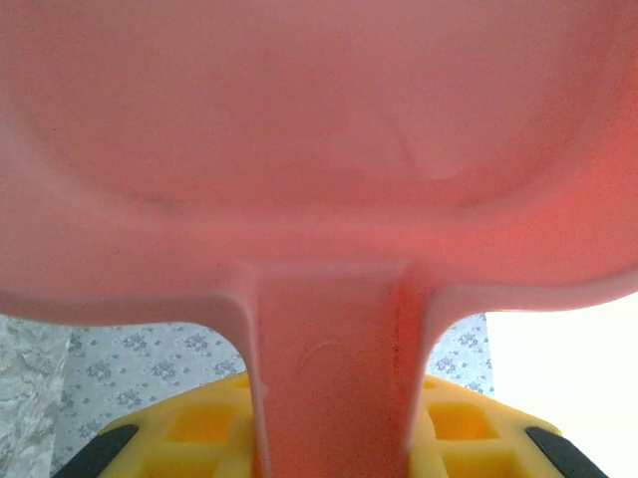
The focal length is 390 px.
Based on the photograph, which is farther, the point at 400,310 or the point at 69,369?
the point at 69,369

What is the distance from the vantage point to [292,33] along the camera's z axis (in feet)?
0.250

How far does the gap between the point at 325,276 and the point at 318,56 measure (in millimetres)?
46

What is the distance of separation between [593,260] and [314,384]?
0.168 ft

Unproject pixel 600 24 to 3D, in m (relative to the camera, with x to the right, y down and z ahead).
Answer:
(0.056, -0.044, 0.078)

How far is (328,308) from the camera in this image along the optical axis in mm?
61

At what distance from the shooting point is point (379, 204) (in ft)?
0.274

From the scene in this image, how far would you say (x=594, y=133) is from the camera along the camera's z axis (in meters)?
0.079

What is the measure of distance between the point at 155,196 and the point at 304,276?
4.0 cm

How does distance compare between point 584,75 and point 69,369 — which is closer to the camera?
point 584,75

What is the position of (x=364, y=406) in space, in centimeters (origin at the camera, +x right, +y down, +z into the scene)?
(0.7, 2.7, 6.4)

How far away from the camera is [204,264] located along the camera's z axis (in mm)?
64

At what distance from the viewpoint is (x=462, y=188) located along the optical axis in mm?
85

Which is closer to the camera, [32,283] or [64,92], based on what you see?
[32,283]

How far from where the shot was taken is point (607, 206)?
7.2 centimetres

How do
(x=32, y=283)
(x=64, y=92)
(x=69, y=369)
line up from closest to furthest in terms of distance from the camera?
(x=32, y=283), (x=64, y=92), (x=69, y=369)

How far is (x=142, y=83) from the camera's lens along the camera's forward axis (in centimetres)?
7.6

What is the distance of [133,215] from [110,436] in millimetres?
40

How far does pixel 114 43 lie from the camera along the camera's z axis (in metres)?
0.073

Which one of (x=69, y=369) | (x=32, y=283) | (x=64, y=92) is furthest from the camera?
(x=69, y=369)

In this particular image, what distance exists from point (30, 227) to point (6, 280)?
0.016m

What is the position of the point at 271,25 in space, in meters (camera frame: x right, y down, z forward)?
(-0.010, -0.042, 0.075)

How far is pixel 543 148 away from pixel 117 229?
8.9 cm
